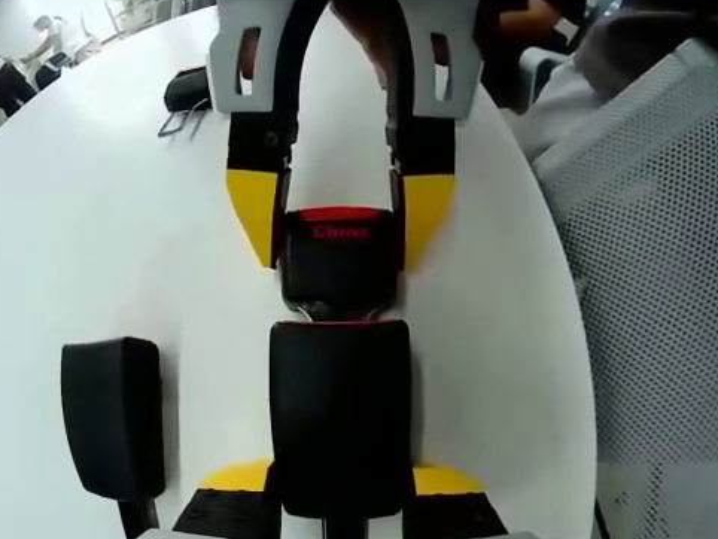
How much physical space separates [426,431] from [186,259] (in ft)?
0.482

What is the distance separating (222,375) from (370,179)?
13.0 centimetres

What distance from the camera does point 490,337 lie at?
0.462 feet

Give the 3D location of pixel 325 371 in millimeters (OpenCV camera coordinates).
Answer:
(-11, 34, 101)

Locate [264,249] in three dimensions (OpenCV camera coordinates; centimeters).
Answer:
(-4.0, -0.9, 13.1)

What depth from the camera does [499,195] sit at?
0.582ft

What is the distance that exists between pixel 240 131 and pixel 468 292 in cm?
12.4

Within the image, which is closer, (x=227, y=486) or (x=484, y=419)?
(x=227, y=486)

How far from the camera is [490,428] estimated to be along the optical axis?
4.83 inches

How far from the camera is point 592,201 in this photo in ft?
0.543

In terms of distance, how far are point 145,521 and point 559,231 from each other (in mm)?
301

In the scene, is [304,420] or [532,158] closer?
[304,420]

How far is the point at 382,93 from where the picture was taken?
0.708 feet

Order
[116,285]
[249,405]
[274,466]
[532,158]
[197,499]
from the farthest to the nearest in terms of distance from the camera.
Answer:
[532,158] > [116,285] > [249,405] > [274,466] > [197,499]

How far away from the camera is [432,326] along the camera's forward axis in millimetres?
142

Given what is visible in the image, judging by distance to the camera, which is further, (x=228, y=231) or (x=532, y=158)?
(x=532, y=158)

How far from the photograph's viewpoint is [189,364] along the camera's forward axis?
0.425ft

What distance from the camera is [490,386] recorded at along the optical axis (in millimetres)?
131

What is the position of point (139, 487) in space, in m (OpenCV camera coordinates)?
(-0.092, 0.089, 0.085)

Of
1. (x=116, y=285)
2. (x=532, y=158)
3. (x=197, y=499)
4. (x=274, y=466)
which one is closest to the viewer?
(x=197, y=499)

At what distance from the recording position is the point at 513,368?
13.5 centimetres

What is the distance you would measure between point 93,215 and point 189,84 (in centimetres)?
12.2
